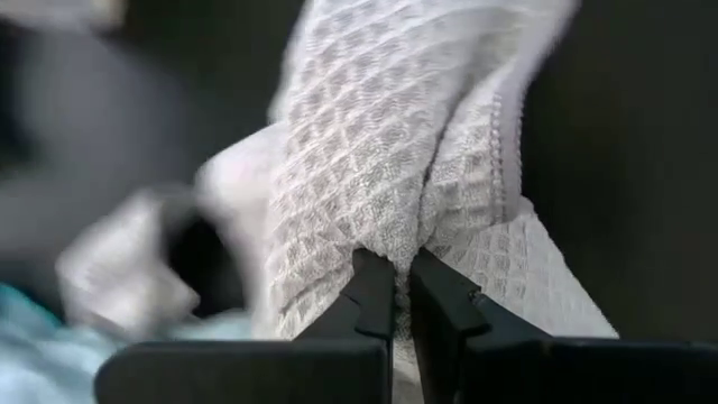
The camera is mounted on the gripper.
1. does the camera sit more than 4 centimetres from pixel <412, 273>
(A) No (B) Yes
B
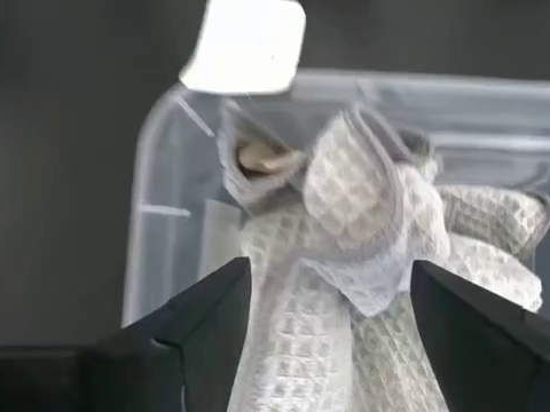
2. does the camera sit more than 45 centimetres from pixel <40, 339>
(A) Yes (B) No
B
